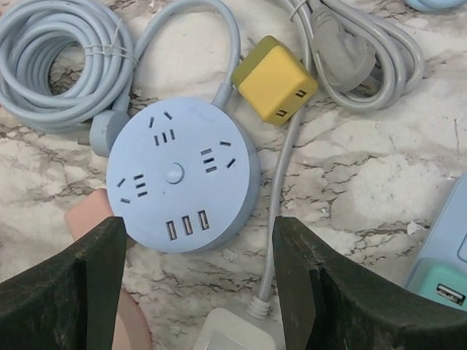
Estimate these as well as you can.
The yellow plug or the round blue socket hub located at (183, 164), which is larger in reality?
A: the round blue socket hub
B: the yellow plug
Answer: A
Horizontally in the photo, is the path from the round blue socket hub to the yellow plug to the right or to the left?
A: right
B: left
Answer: A
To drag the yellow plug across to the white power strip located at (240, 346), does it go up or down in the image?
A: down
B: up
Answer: A
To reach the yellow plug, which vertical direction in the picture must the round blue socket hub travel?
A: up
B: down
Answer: A
